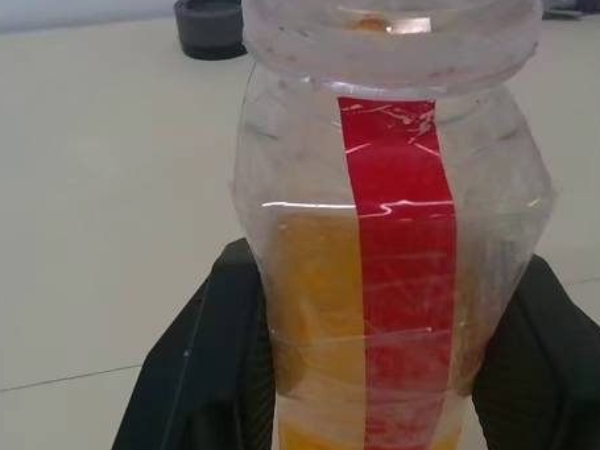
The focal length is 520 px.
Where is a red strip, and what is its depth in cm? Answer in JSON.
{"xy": [397, 178], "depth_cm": 6.8}
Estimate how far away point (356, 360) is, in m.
0.068
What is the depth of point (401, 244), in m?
0.062
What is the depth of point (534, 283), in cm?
6.9
